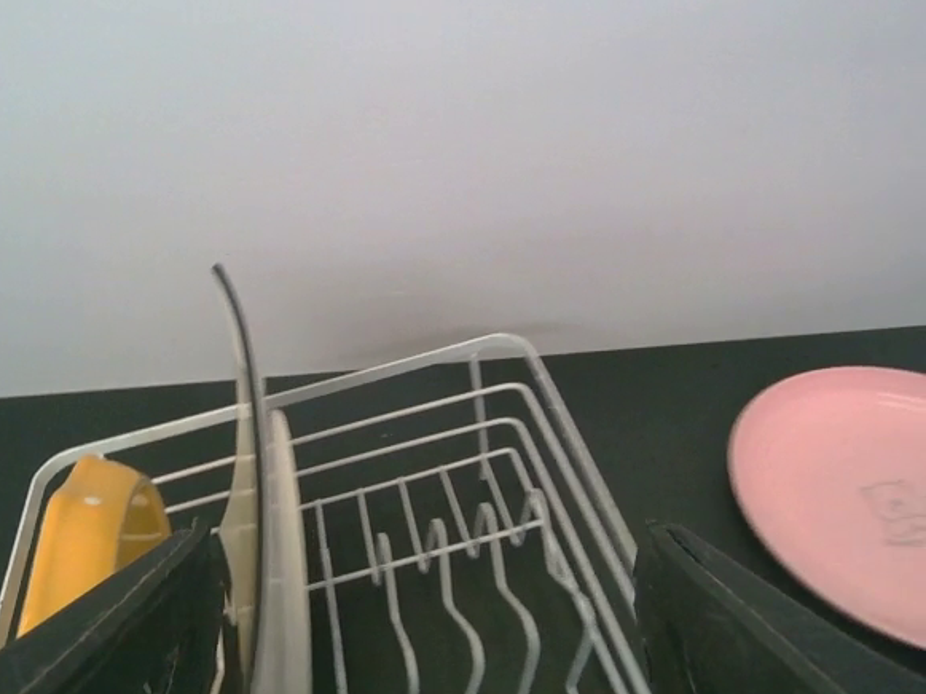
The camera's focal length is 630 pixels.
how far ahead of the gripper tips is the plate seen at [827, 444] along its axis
28 centimetres
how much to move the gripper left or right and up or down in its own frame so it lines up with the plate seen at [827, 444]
28 centimetres to the right, then 17 centimetres down
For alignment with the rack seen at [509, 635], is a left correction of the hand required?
no
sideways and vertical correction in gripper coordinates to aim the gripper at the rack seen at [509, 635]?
5 centimetres to the right, then 24 centimetres down
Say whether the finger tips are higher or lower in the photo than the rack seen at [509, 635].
higher
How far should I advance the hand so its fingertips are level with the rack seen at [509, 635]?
19 centimetres
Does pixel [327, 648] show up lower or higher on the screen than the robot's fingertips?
lower
